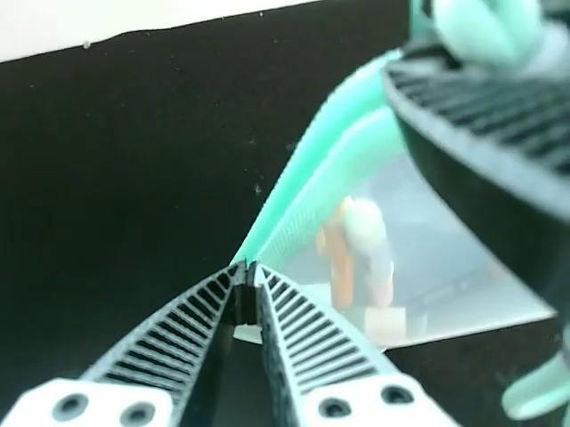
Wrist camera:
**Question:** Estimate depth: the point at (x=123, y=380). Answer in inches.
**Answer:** 3.4 inches.

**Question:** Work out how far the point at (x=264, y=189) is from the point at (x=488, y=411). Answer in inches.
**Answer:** 8.7 inches.

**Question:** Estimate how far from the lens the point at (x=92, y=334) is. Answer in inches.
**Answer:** 12.4 inches.

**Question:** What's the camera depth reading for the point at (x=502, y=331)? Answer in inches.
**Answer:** 10.5 inches.

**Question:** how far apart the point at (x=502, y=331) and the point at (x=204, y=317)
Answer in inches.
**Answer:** 9.3 inches.

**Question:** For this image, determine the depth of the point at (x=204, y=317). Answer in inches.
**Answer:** 4.2 inches.

